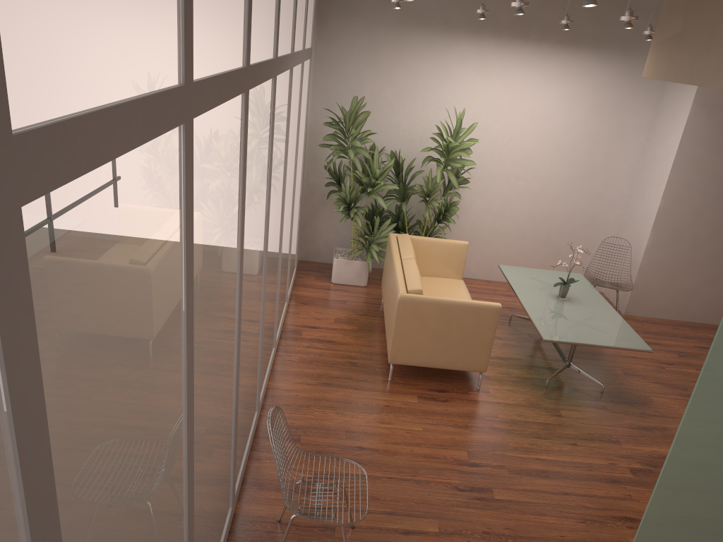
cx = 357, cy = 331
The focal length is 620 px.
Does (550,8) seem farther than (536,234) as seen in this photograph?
No

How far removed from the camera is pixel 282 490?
3.07m

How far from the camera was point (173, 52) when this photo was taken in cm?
156

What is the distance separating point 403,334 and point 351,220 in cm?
290

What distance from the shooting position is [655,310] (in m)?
7.44

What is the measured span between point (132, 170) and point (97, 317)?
0.34 metres

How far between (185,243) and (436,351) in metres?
3.64

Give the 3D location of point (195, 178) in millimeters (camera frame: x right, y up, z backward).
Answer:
(-500, 472, -1928)

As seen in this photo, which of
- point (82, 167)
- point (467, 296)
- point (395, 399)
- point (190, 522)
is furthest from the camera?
point (467, 296)

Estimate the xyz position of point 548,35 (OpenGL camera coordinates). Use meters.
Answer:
(2.09, 3.24, -6.81)

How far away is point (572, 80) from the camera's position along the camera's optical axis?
701cm

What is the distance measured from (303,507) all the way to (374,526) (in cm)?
72

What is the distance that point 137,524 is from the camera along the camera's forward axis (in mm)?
1672

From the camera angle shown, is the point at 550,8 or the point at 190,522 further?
the point at 550,8

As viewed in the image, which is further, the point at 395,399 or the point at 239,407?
the point at 395,399

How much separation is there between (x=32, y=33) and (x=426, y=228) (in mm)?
6614

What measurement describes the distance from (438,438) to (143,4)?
3840mm

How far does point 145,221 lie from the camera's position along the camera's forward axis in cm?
147

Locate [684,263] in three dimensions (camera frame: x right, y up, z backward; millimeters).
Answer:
(3778, 783, -7186)

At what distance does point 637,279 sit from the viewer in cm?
727

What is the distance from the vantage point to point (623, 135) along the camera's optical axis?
23.8 feet

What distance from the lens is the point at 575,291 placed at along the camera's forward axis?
20.8ft

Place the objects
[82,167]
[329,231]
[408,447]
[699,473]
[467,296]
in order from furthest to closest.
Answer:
[329,231] → [467,296] → [408,447] → [699,473] → [82,167]
